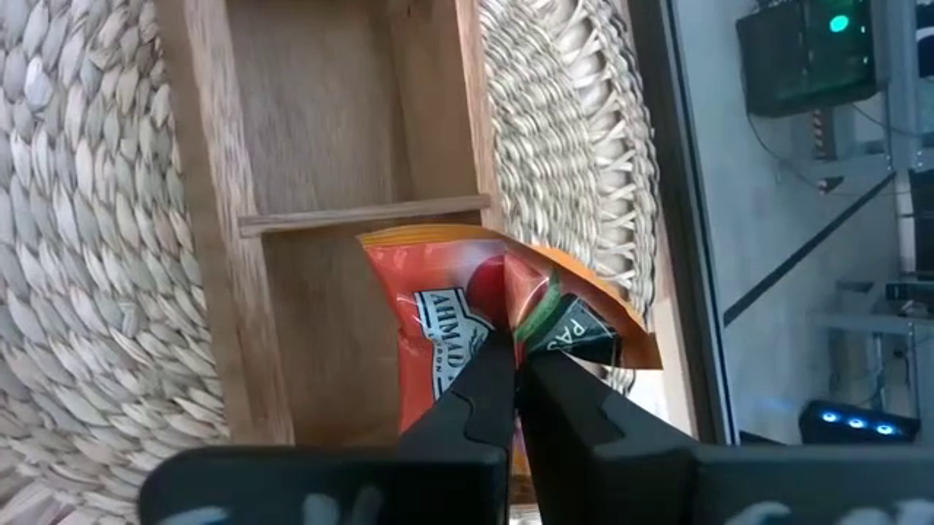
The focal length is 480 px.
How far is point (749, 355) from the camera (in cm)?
222.1
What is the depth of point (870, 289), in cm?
285.0
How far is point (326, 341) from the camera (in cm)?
15.6
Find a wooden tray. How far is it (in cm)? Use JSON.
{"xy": [336, 136], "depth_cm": 15.8}
